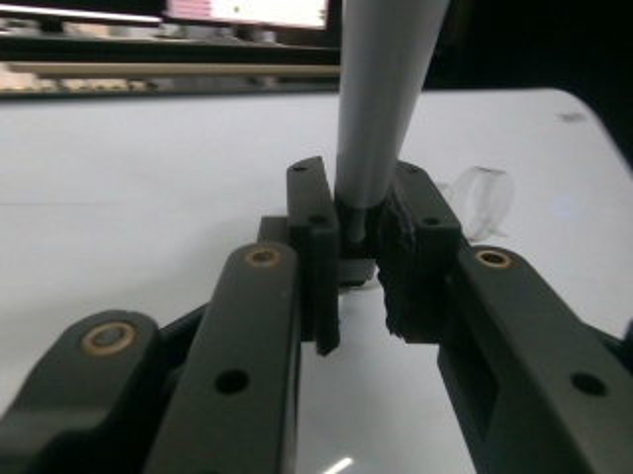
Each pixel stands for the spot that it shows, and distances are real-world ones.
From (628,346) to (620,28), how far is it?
114.8 centimetres

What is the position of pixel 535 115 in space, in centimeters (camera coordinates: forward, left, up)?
(22.0, -11.4, 6.3)

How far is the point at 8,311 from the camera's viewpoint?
0.272 feet

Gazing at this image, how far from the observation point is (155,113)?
11.5 cm

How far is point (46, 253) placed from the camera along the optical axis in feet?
0.295

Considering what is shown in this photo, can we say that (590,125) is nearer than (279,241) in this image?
No

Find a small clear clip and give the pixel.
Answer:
(483, 194)

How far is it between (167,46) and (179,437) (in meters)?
1.022

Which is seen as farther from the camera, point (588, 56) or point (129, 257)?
point (588, 56)

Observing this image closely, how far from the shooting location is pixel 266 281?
71 mm

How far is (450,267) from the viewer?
8.4cm

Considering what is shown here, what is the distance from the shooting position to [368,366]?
0.370 ft

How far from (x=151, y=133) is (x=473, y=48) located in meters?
1.304

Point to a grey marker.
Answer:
(380, 109)

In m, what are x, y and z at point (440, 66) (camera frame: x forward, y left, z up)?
(1.259, -0.366, 0.506)

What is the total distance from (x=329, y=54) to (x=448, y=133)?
104.5cm

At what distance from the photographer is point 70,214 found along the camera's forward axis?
95 millimetres

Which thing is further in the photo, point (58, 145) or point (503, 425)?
point (58, 145)

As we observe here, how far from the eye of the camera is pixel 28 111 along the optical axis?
100 millimetres
